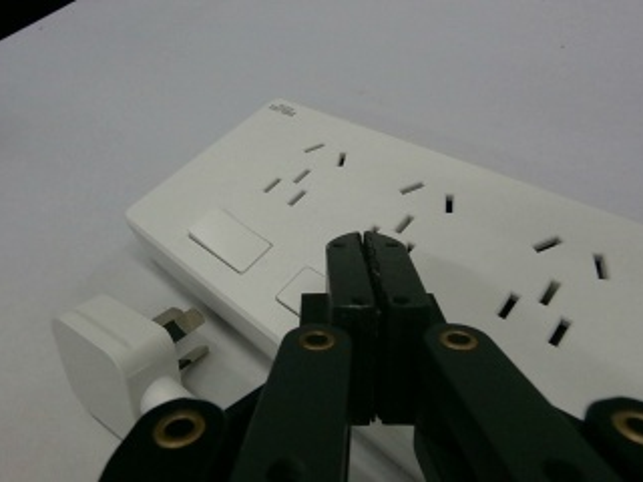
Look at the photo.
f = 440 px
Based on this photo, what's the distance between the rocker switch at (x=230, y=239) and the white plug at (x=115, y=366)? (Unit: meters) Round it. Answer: 0.05
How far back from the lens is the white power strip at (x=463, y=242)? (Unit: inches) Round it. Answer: 5
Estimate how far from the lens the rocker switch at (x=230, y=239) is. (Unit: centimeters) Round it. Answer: 14
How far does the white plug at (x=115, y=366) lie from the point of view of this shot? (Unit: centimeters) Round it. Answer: 11
